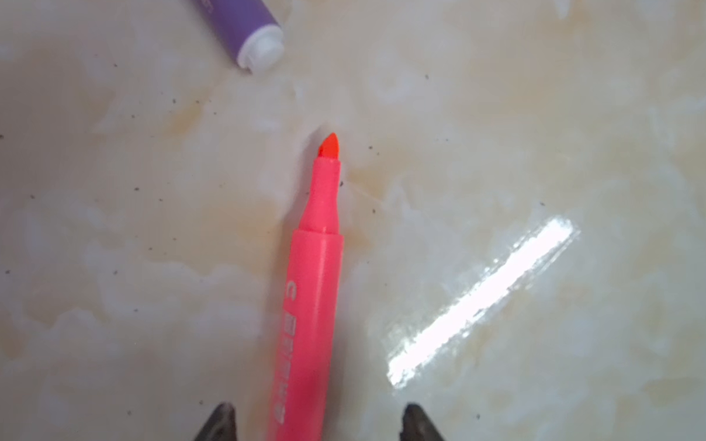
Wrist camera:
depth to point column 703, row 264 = 14 cm
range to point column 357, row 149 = 12 cm
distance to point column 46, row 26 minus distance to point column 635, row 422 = -3 cm
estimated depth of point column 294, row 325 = 11 cm
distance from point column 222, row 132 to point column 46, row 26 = 6 cm
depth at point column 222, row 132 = 11 cm
